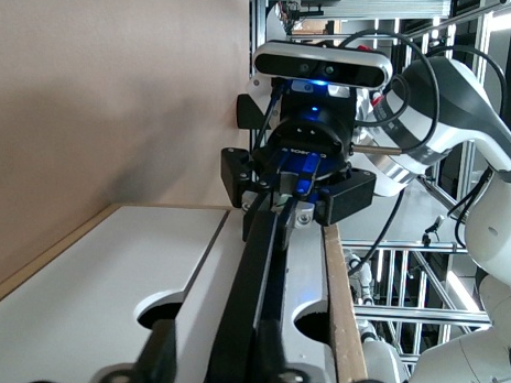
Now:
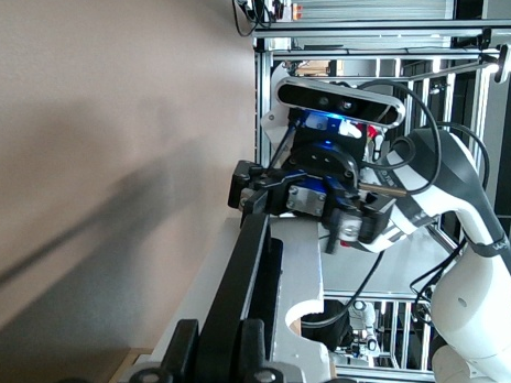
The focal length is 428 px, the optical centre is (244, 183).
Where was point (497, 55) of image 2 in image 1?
out of view
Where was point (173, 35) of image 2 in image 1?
out of view
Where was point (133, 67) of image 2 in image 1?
out of view
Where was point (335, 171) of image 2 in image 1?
moved
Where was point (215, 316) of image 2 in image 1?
on the gripper
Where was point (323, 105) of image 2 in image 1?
moved
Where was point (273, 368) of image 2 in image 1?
on the gripper
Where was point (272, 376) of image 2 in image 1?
on the gripper
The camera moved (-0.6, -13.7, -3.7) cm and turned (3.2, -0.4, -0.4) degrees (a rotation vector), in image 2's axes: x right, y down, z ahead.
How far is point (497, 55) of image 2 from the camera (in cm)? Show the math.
In image 1: out of view, so can't triangulate
Estimated depth ≈ 129.4 cm
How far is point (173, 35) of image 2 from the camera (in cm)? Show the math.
In image 1: out of view, so can't triangulate
Estimated depth ≈ 55.5 cm
